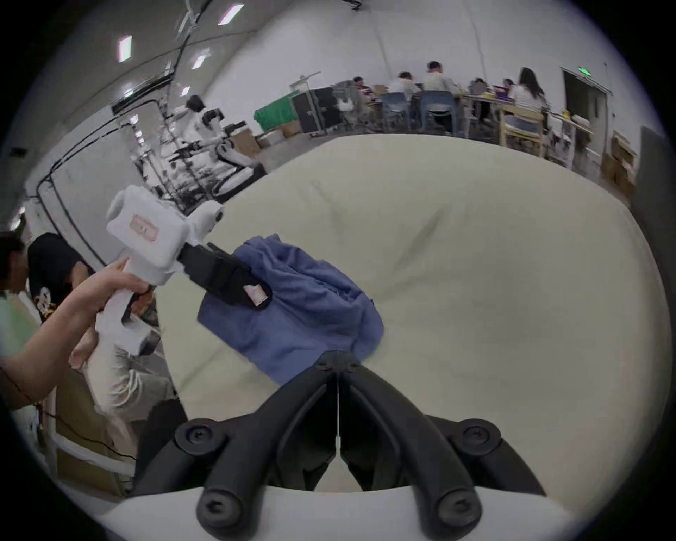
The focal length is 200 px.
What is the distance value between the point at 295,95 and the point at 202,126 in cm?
360.0

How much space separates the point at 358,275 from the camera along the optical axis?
339mm

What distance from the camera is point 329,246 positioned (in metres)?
0.41

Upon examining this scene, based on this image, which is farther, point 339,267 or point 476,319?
point 339,267

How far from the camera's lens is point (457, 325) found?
9.20 inches

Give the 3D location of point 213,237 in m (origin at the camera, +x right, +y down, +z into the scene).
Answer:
(-0.452, -0.121, 0.635)

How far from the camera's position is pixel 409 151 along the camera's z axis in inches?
28.21

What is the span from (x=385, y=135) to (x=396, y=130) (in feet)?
9.42

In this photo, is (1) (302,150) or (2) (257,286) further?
(1) (302,150)

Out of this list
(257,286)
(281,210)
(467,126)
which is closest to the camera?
(257,286)

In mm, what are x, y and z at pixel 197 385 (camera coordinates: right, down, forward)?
(-250, 204, 262)

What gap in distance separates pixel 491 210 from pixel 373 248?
0.30 metres

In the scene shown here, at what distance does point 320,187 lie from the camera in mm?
639

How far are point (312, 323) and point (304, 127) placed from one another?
5795 millimetres

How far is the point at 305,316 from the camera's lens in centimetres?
23.3

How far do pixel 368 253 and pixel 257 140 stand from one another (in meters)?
7.82

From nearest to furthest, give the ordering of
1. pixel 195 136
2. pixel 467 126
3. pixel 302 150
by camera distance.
pixel 195 136, pixel 467 126, pixel 302 150

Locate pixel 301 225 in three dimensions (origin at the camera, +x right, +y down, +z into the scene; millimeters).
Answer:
(-92, -116, 498)

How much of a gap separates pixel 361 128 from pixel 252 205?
11.975 ft

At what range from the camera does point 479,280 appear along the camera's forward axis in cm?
26.6

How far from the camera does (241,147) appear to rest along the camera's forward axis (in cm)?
526.3

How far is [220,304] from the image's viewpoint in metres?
0.23

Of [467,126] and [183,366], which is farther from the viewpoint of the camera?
[467,126]
